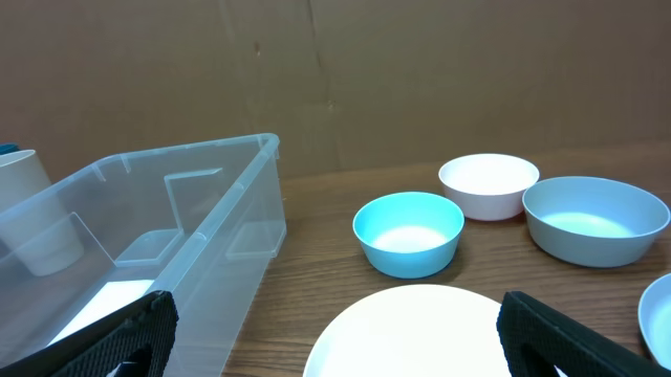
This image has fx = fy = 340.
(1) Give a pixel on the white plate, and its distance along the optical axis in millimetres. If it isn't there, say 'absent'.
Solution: (420, 335), 283 millimetres
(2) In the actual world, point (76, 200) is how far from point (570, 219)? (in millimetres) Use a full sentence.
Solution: Measured in 3D, the distance from point (76, 200) to point (570, 219) is 604 millimetres.
